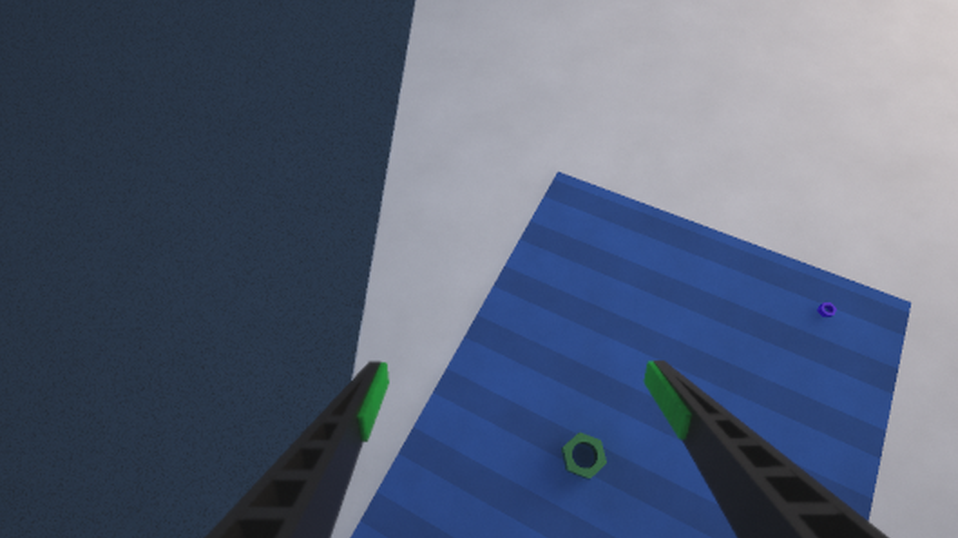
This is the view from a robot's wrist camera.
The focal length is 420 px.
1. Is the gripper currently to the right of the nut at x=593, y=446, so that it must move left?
nope
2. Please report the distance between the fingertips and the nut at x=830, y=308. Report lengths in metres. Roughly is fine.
0.31 m
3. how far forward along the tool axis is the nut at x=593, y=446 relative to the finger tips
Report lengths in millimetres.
110 mm
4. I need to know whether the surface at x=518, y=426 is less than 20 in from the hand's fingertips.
yep
